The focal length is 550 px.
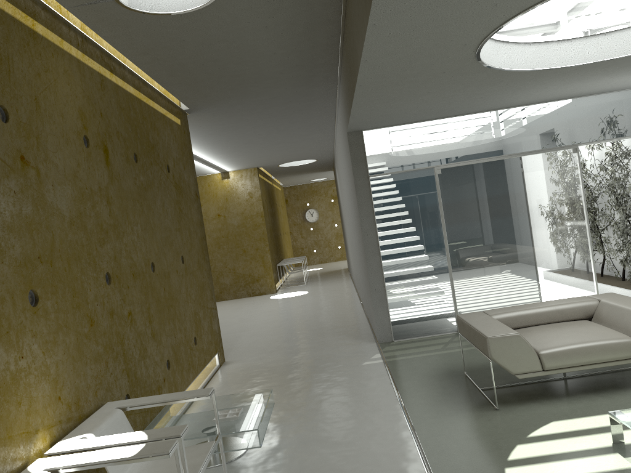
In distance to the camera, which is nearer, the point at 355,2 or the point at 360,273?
the point at 355,2

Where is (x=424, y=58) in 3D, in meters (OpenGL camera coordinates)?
(0.80, 1.31, -4.02)

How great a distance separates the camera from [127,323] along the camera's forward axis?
4.18m

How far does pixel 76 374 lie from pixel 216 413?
2.93 ft

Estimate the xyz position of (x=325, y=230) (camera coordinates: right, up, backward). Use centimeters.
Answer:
(38, 24, -2203)

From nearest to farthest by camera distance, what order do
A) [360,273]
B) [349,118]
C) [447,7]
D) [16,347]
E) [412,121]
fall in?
[16,347]
[447,7]
[349,118]
[412,121]
[360,273]

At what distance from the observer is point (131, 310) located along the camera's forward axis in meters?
4.30

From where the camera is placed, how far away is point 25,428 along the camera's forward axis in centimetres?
271

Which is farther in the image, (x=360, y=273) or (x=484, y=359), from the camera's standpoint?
(x=360, y=273)

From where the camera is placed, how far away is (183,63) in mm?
5138

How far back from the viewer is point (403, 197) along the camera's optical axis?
6.89 m

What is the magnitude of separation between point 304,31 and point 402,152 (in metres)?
2.51

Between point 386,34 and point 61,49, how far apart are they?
2.21m

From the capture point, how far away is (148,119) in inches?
215

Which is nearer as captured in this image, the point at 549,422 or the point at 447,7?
the point at 447,7

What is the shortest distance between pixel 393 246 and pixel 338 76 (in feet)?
7.15

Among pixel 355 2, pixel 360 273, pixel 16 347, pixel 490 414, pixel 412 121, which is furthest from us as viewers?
pixel 360 273

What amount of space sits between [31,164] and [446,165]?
4.93 meters

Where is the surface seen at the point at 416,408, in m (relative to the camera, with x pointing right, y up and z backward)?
(0.83, -1.41, -4.47)

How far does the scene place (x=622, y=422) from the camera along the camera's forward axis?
321 cm

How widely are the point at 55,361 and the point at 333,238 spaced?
62.6ft

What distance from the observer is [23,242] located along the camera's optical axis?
2931mm

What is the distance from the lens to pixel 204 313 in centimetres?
656
